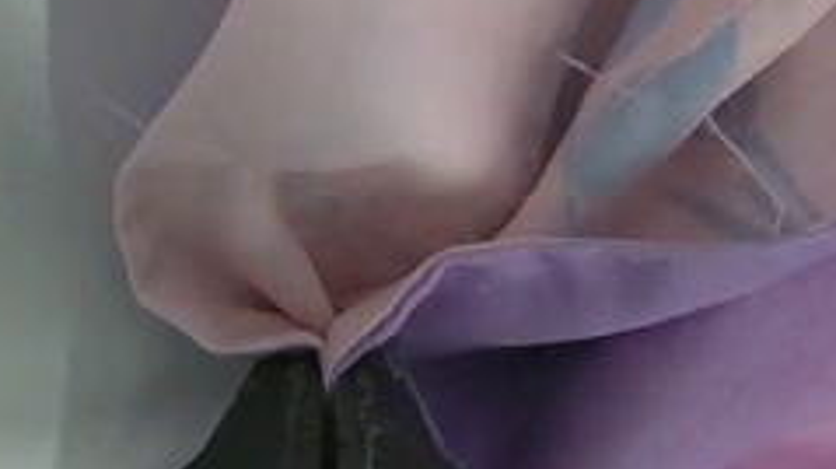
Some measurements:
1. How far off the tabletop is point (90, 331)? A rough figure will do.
0 mm
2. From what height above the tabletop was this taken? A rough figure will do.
104 mm
